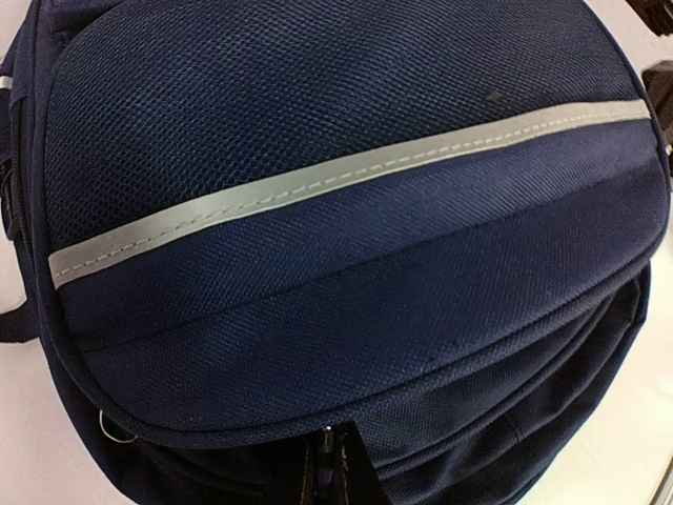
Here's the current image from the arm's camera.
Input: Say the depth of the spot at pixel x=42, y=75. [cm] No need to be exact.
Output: Approximately 9 cm.
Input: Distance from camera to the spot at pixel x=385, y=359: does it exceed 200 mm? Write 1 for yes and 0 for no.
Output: 0
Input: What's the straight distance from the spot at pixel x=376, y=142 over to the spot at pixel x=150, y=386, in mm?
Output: Approximately 88 mm.
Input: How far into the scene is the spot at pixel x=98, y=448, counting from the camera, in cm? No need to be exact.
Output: Approximately 11 cm.
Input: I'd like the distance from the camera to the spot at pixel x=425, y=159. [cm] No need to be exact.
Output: Approximately 9 cm.
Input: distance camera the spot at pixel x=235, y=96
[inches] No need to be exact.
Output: Approximately 4 in.
